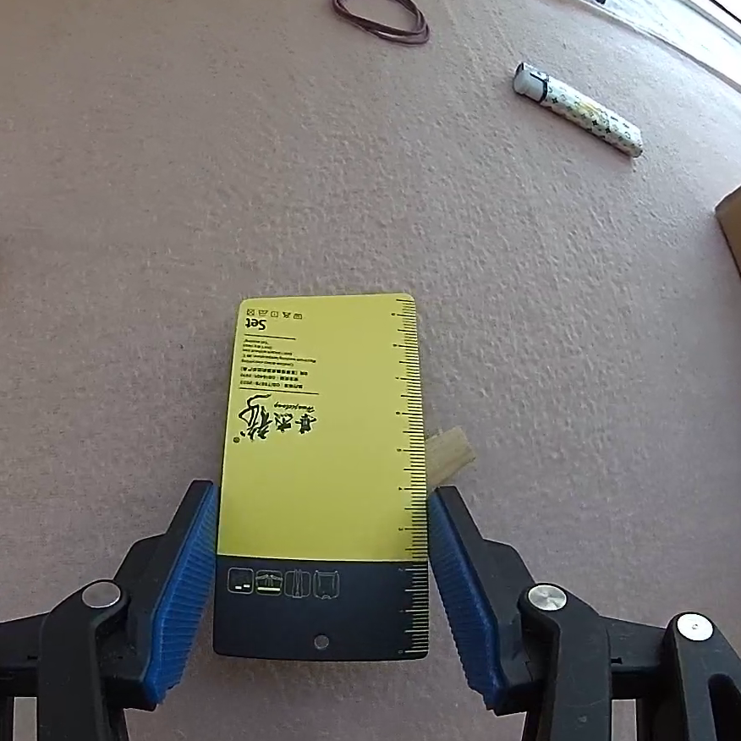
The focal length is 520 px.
To pass between the wooden clothespin and the yellow card located at column 326, row 450 without going around either, which side of the wooden clothespin should the fingers skim past, right or left?

left

If we want the yellow card located at column 326, row 450 and the wooden clothespin less likely to touch, which way should the wooden clothespin be nudged sideways in the picture, right or left?

right

